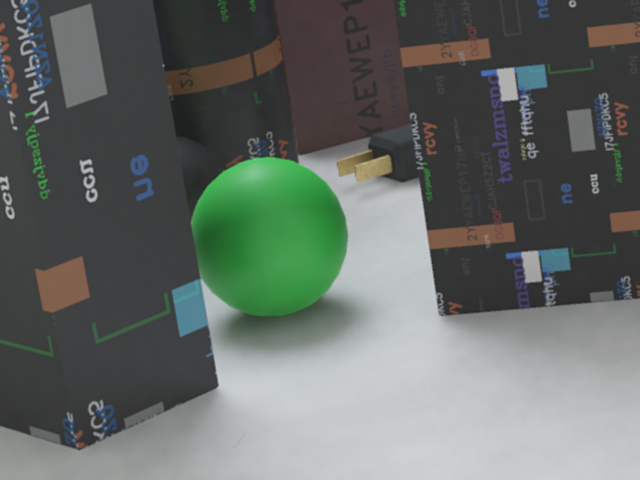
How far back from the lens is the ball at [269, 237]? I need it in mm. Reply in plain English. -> 834 millimetres from the camera.
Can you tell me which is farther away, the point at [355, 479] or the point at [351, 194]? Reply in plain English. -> It would be the point at [351, 194].
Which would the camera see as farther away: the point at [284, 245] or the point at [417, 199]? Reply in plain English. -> The point at [417, 199] is deeper.
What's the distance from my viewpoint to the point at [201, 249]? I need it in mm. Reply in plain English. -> The depth is 846 millimetres.
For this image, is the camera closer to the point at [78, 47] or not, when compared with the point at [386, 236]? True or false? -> True
